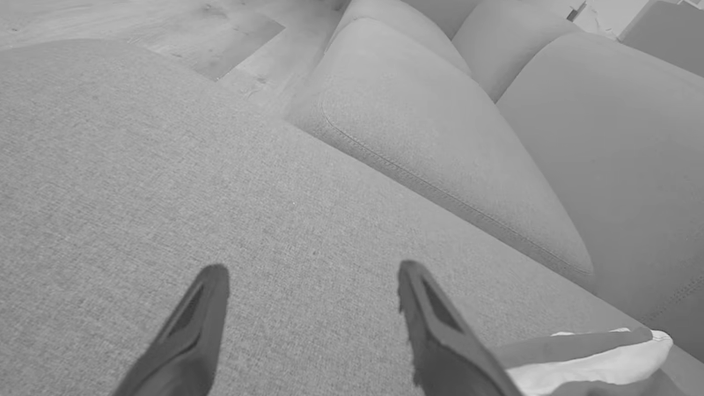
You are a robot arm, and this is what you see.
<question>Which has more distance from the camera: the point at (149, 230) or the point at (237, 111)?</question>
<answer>the point at (237, 111)</answer>
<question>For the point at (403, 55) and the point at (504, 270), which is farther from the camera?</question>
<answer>the point at (403, 55)</answer>
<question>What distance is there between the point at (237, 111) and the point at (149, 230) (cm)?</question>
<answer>21.3 centimeters</answer>
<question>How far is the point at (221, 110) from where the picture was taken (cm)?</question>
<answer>39.6 centimeters</answer>
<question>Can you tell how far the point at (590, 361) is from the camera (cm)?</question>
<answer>28.9 centimeters</answer>
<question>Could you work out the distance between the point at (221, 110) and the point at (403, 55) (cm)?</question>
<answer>86.5 centimeters</answer>
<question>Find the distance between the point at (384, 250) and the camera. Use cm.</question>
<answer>32.8 centimeters</answer>
